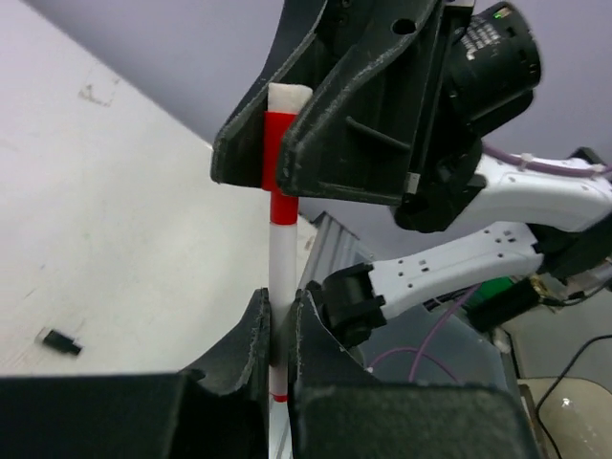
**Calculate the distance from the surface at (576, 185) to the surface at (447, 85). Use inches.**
8.3 in

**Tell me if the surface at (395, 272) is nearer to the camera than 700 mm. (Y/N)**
Y

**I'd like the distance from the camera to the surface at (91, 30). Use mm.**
651 mm

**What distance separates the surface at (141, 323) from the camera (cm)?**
42.2 cm

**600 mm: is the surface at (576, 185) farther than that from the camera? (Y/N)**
N

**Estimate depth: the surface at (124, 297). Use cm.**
42.7 cm

